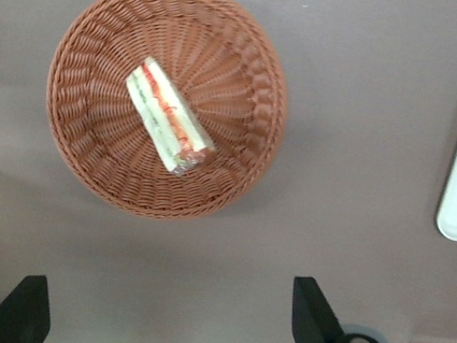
Which way should someone move the round reddish-brown wicker basket at (83, 154) so it appears centred left-to-right in the photo, with the camera unchanged?
A. right
B. left
A
Select right or left: where are the gripper jaws relative to the sandwich in the photo?
A. right
B. left
A
